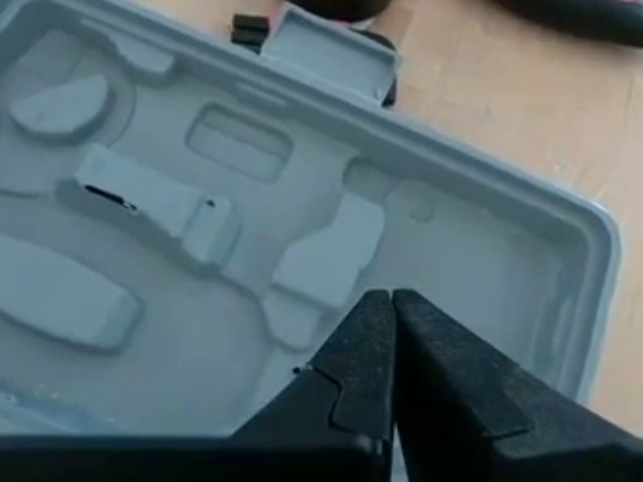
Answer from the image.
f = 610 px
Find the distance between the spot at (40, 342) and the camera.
approx. 0.170 meters
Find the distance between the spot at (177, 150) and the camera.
approx. 0.192 meters
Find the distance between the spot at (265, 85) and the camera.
approx. 0.190 meters
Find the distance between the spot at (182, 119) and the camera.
approx. 0.195 meters
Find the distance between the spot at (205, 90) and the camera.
approx. 0.196 meters
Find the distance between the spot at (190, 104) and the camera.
approx. 0.196 meters
